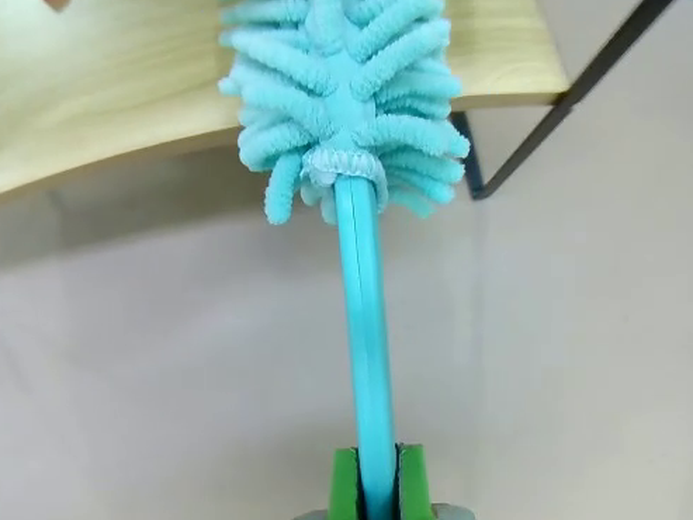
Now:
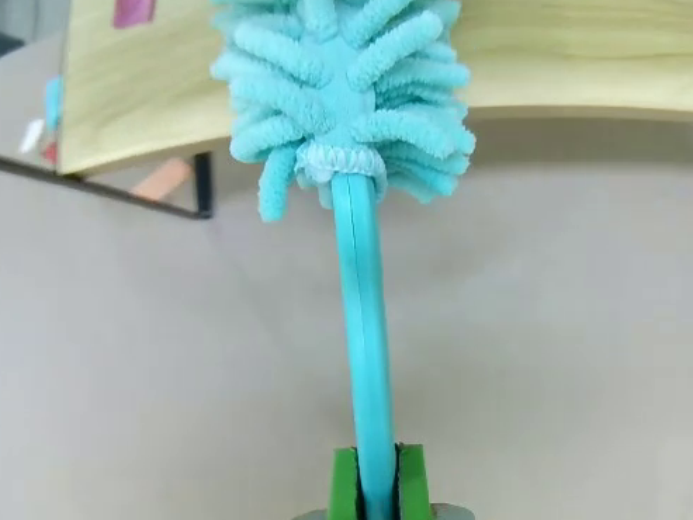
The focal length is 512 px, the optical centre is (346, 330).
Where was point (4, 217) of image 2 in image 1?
out of view
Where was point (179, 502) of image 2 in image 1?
out of view
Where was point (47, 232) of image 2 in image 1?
out of view
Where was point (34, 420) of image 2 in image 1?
out of view
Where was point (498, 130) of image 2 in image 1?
[204, 184]
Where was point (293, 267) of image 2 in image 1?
[39, 333]
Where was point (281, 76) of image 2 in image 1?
moved
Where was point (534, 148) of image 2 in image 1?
[238, 196]
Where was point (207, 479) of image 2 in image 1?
out of view
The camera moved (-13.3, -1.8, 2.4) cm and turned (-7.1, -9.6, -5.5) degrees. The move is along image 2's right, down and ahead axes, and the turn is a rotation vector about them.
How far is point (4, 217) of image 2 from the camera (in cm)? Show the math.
Same point in image 1: out of view, so can't triangulate
Depth ≈ 37.9 cm
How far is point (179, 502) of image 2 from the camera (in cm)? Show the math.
Same point in image 1: out of view, so can't triangulate
Depth ≈ 37.3 cm
